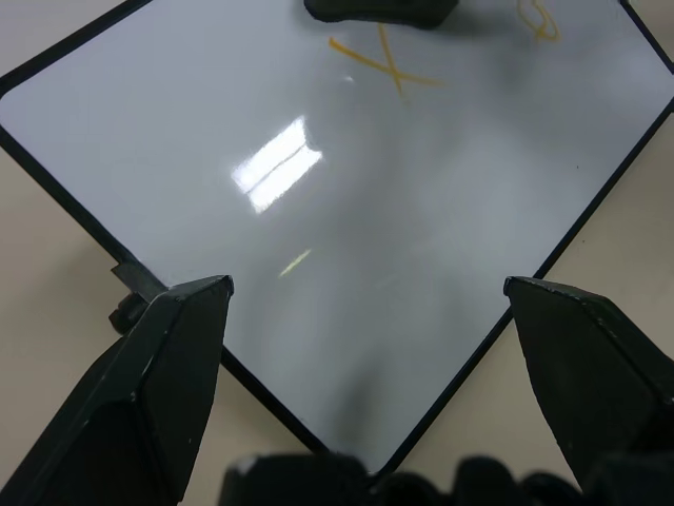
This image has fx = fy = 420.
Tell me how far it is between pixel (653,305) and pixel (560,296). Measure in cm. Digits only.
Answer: 15.4
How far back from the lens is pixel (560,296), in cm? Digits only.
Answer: 8.2
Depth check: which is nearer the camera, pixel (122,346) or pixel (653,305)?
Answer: pixel (122,346)
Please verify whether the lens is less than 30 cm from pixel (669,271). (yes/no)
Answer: yes
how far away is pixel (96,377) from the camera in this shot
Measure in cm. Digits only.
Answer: 6.0
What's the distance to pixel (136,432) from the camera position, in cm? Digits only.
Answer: 6.0
